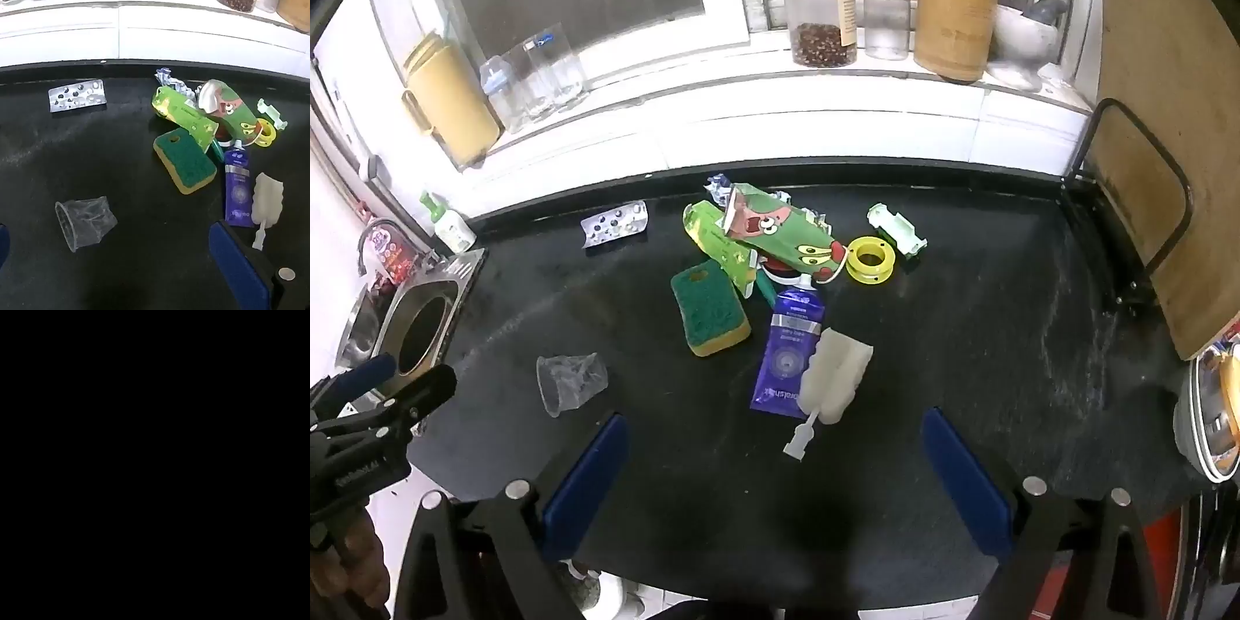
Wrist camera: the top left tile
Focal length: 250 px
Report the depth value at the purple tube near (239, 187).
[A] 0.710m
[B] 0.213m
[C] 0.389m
C
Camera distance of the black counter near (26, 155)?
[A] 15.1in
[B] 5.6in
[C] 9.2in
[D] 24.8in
A
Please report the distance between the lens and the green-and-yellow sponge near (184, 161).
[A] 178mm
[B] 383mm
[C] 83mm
B
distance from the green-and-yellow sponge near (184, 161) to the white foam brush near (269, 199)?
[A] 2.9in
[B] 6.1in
B
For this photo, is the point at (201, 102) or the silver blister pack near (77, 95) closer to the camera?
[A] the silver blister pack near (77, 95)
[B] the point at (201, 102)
B
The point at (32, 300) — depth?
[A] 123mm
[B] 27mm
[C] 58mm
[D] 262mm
D
